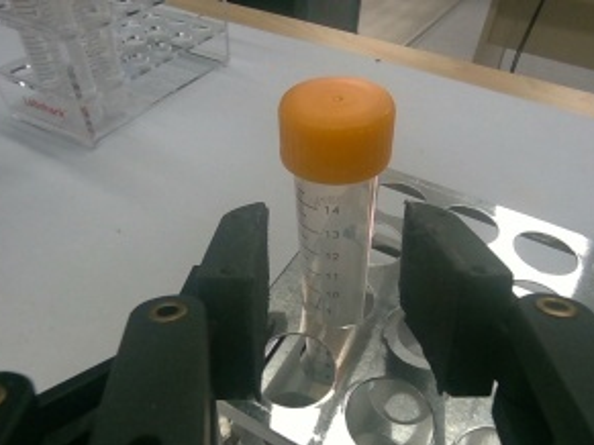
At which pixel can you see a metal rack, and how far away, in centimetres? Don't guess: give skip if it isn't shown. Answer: (588, 276), 12.5 cm
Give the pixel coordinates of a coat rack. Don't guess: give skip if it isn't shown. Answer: skip
